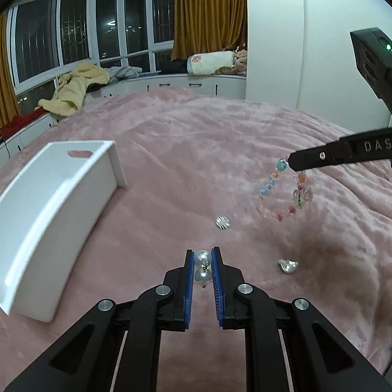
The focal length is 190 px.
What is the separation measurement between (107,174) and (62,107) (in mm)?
1560

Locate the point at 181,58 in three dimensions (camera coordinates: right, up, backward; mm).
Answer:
(-184, 1747, -1863)

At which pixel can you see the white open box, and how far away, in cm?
(43, 211), 28.9 cm

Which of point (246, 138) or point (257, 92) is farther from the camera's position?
point (257, 92)

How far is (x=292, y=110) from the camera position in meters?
0.652

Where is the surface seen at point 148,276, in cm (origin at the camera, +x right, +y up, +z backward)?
(-6.2, -10.4, -21.9)

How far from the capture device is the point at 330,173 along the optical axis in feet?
1.168

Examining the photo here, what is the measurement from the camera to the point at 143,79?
1.760m

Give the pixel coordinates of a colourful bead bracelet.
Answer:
(285,193)

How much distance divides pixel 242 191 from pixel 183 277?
0.266 m

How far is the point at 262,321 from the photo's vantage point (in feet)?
0.166

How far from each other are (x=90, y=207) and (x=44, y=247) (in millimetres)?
108

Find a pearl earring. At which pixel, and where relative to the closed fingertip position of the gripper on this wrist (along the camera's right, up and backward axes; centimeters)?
[202, 267], offset (0.2, -0.3, 1.4)

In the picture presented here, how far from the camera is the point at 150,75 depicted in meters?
1.813

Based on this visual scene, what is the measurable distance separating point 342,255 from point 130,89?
2409mm

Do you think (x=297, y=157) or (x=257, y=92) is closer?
(x=297, y=157)

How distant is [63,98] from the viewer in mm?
1284

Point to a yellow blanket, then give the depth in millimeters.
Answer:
(76, 87), 1347 millimeters

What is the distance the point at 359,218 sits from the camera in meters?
0.244

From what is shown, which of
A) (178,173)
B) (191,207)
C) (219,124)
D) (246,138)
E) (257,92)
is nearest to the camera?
(191,207)

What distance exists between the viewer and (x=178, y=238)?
26.0 cm
